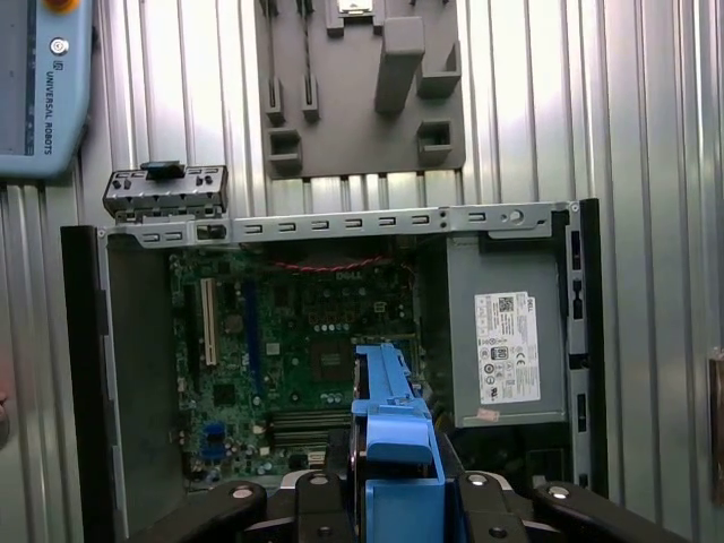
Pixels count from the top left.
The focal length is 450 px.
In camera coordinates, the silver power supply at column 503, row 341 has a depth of 31cm.
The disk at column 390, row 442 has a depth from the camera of 12cm.
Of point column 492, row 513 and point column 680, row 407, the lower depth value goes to point column 492, row 513.
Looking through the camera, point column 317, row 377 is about 45cm away.
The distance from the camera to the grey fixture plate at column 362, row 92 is 46cm.
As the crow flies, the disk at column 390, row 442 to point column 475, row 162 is 41cm.
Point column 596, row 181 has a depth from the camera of 47cm.
